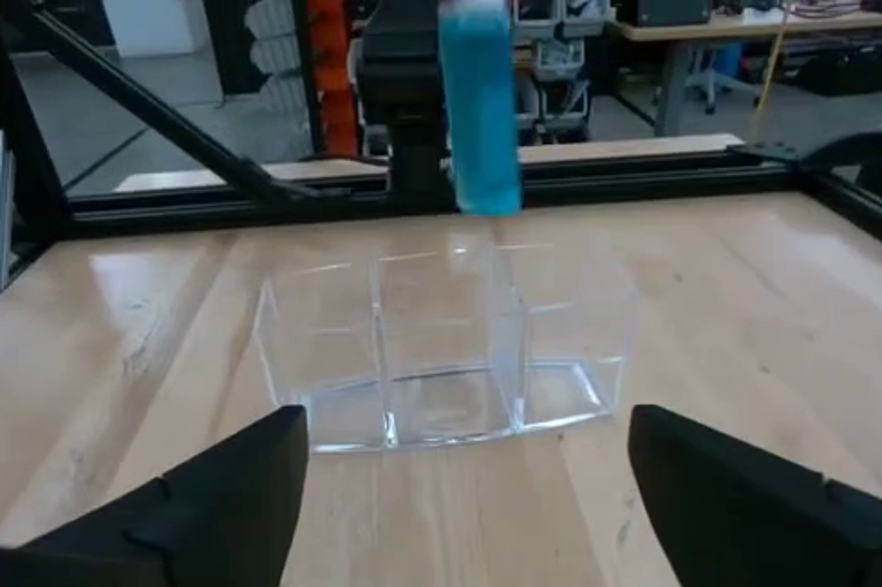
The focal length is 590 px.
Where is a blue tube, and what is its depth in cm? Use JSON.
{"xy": [467, 87], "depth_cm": 20.1}
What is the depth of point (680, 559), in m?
0.090
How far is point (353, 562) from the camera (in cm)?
25.5
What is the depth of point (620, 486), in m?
0.280
